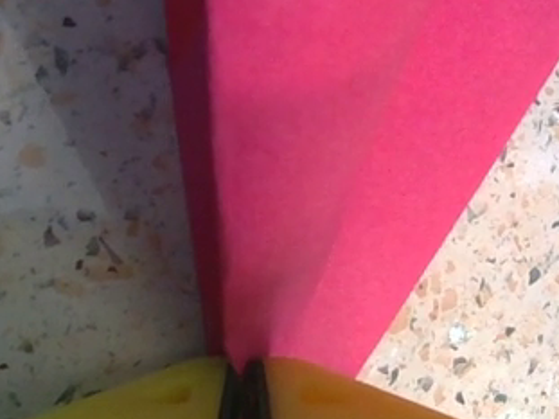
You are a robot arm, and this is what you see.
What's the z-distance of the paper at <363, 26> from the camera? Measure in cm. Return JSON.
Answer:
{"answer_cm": 9.4}
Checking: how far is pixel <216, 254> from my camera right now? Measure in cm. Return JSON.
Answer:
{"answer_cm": 9.1}
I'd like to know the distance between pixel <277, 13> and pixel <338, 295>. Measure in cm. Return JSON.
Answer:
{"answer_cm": 4.3}
